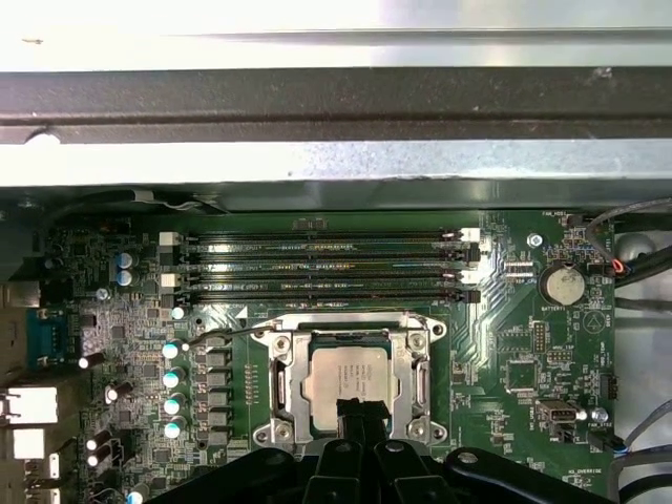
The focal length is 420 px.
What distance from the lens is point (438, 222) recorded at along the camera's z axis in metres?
0.217

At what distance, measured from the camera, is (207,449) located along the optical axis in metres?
0.220

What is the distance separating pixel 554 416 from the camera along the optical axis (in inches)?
8.27

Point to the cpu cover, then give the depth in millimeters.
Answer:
(415, 383), 214 millimeters

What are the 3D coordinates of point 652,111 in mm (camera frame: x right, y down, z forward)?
(53, -24, 69)

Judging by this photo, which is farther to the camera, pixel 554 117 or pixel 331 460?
pixel 331 460

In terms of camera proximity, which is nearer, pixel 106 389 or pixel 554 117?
pixel 554 117

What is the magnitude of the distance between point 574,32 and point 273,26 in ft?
0.562

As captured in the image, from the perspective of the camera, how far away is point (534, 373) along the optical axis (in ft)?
0.725

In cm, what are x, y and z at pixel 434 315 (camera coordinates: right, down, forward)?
(5.2, 3.1, 22.0)

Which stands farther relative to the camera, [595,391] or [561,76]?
[595,391]

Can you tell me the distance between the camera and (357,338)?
21.4cm

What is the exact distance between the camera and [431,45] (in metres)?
0.234

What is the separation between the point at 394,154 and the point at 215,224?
0.164 m

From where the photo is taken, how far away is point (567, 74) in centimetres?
6.8

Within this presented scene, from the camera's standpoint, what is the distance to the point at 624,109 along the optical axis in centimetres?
6.9

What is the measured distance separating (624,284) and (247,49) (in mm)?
251

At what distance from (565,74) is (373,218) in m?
0.150
